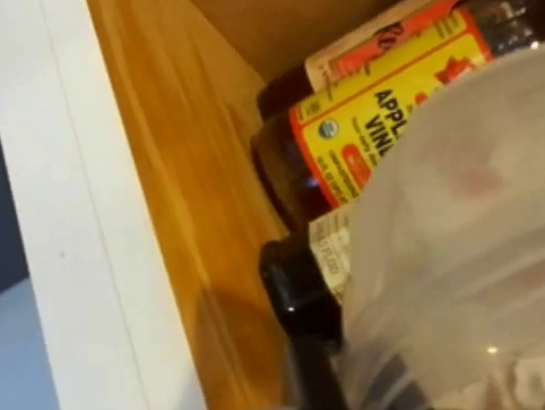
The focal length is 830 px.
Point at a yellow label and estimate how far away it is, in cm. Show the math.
Location: (346, 121)
Opposite edges: (307, 162), (490, 53)
Size in the image = √((490 − 307)² + (162 − 53)²) = 213 px
True size ≈ 9.0 cm
Depth = focal length × true size / size in the image = 830 × 9.0 / 213 = 35.1 cm
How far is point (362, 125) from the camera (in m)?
0.375
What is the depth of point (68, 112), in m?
0.294
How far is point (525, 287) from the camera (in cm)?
13.9
